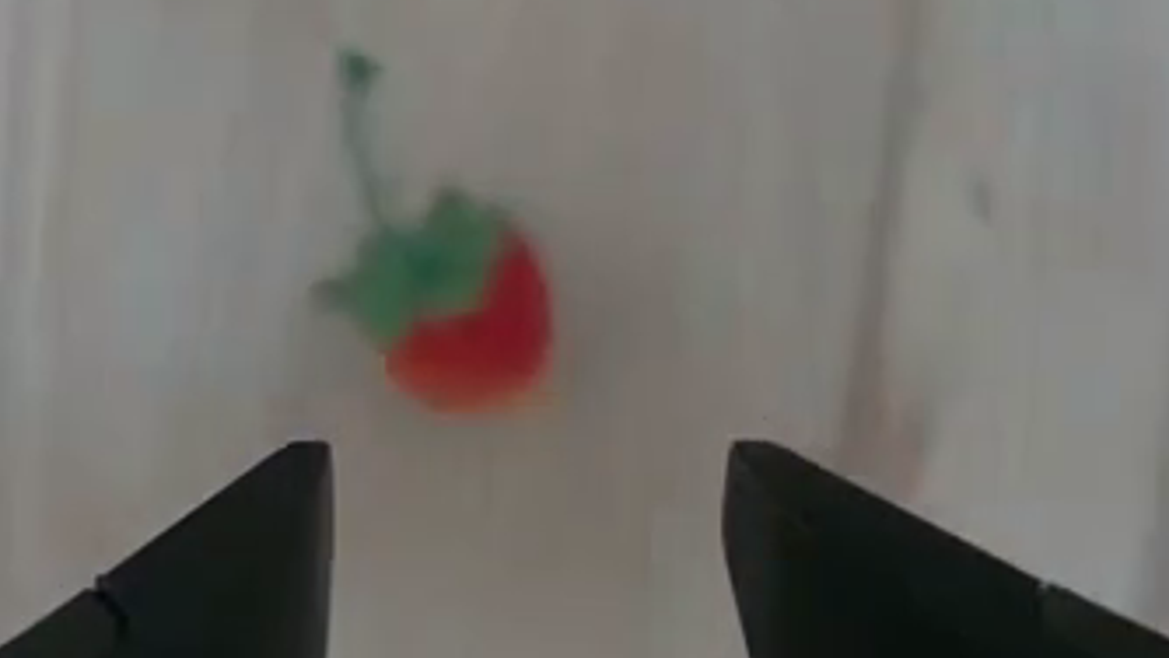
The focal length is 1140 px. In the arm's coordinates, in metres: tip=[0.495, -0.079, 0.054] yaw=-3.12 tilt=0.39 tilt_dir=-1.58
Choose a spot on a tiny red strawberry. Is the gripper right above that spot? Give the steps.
Tiny red strawberry: pixel (470, 320)
Where the gripper would land: (503, 452)
Gap right in the picture ≈ -0.005 m
Gap up in the picture ≈ 0.018 m
Picture right, in the arm's axes = (cos(yaw), sin(yaw)) = (cos(-3.12), sin(-3.12)) = (-1.000, -0.022)
Picture up, in the arm's axes = (-sin(yaw), cos(yaw)) = (0.022, -1.000)
Move = gap right * picture right + gap up * picture up = -0.005 * (-1.000, -0.022) + 0.018 * (0.022, -1.000) = (0.005, -0.018) m
Goal = tip + move = (0.495, -0.079) + (0.005, -0.018) = (0.500, -0.097) m
Length of the move = sqrt(0.005^2 + (-0.018)^2) = 0.019 m
Lined up (within 0.02 m)? 0.019 < 0.02, so yes
